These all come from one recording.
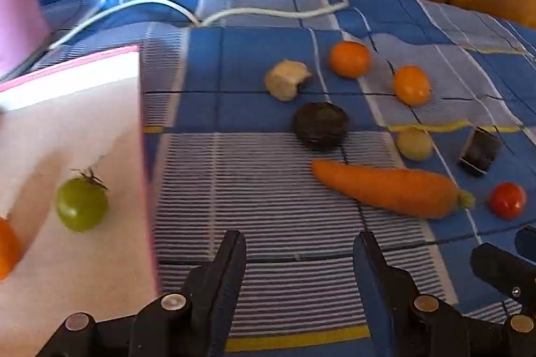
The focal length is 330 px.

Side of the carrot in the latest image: right.
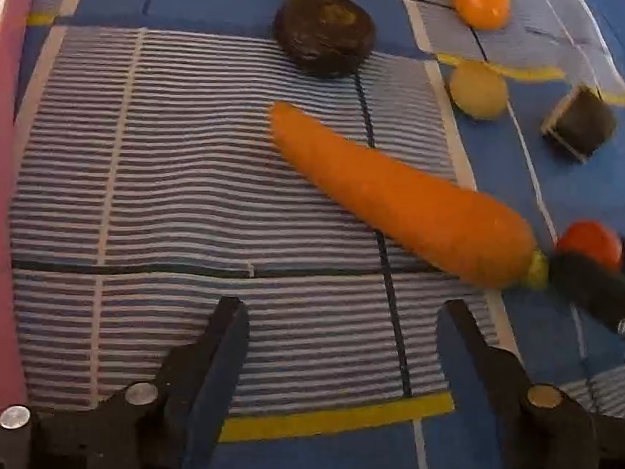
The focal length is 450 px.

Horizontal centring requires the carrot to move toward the left.
